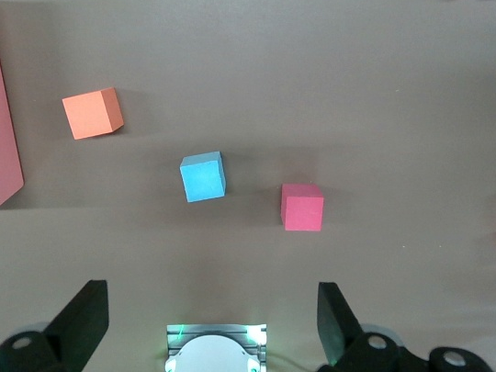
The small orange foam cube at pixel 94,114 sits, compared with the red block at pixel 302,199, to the left in the photo.
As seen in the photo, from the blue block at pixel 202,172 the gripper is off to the right.
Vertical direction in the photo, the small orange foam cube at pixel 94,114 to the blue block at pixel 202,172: down.
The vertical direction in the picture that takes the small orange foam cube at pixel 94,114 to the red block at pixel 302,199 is down.
